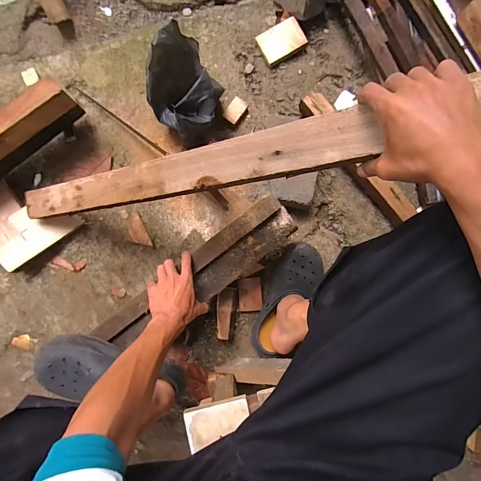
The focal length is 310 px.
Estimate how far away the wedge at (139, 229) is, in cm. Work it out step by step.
Edge pixels: (133, 212), (149, 246)
Real size ≈ 8.7 cm
Size in the image = sqrt((149 - 133)^2 + (246 - 212)^2) = 38 px
Distance = focal length * real size / size in the image = 310 * 8.7 / 38 = 71.0 cm
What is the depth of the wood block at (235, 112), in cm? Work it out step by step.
Edge pixels: (244, 101), (227, 121)
Real size ≈ 6.3 cm
Size in the image = sqrt((244 - 227)^2 + (121 - 101)^2) = 26 px
Distance = focal length * real size / size in the image = 310 * 6.3 / 26 = 75.1 cm
